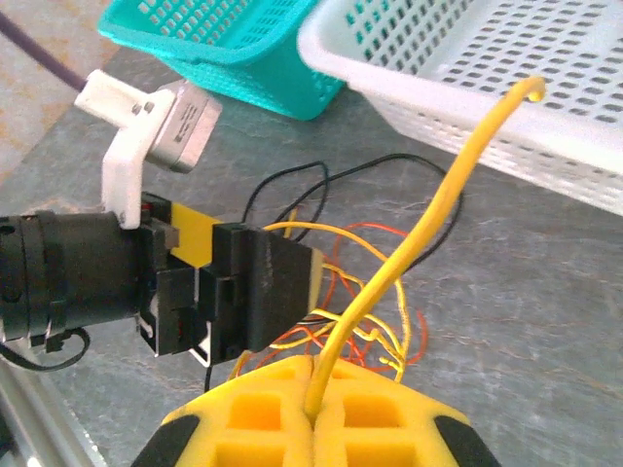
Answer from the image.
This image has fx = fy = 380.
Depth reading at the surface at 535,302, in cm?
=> It's roughly 21.7 centimeters from the lens.
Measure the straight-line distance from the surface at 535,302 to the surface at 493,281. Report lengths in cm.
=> Estimated: 2.5 centimeters.
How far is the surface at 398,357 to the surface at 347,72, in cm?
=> Just about 16.8 centimeters.
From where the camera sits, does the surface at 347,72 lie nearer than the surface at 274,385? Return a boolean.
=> false
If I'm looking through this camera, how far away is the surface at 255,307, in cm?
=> I'd say 17.5 centimeters.
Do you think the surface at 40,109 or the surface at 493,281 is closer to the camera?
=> The surface at 493,281, it seems.
